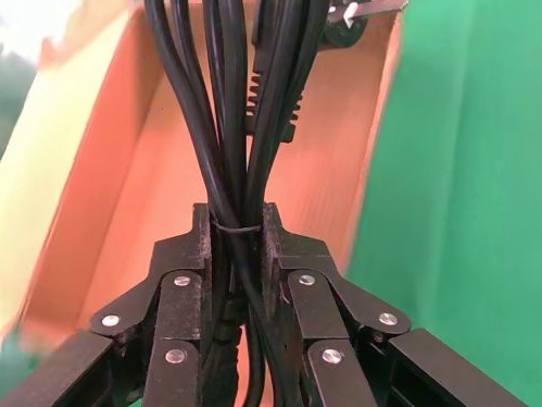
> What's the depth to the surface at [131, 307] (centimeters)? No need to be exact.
About 11 cm
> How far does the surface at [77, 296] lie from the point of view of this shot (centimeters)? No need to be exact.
About 32 cm
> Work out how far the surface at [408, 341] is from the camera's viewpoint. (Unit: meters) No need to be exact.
About 0.10 m
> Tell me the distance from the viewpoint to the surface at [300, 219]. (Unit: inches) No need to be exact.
About 11 in
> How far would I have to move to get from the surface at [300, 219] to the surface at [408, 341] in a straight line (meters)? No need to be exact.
About 0.18 m
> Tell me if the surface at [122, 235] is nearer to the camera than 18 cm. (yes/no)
No
